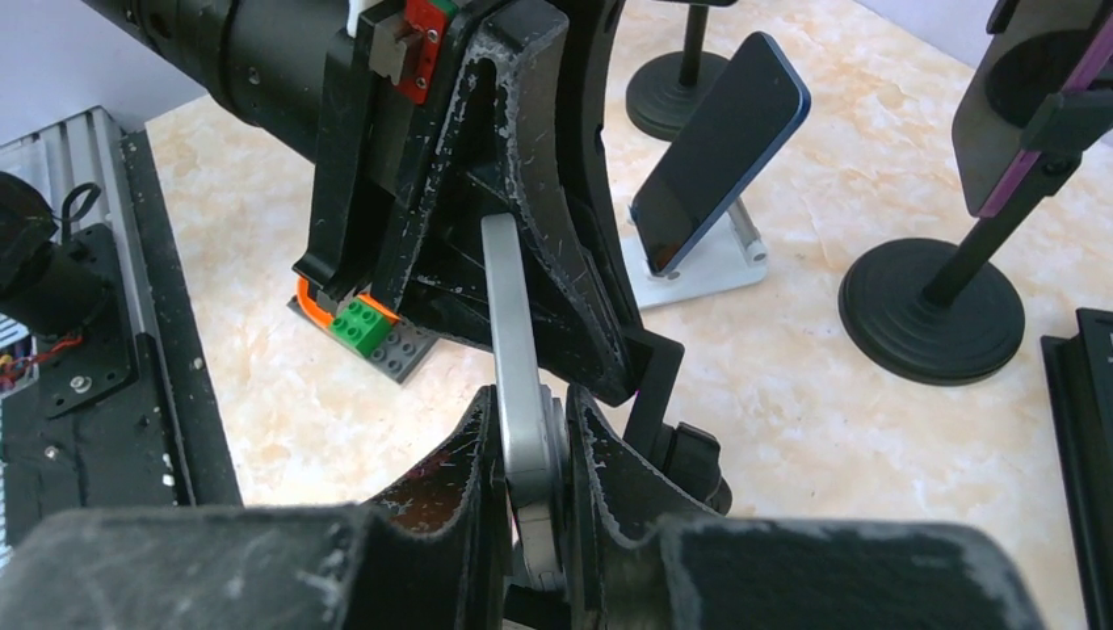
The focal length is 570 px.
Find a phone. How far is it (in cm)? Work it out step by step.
Location: (747, 118)
Opposite edges: (647, 258), (787, 62)
Size in pixels = sqrt((787 - 647)**2 + (258 - 62)**2) = 241 px
Physical size ~ 14.5 cm
Distance = focal length * physical size / size in pixels = 570 * 14.5 / 241 = 34.3 cm
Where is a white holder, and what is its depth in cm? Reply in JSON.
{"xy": [725, 265], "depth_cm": 42.6}
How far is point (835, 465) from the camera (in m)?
0.35
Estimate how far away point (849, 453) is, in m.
0.35
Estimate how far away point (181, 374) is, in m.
0.46
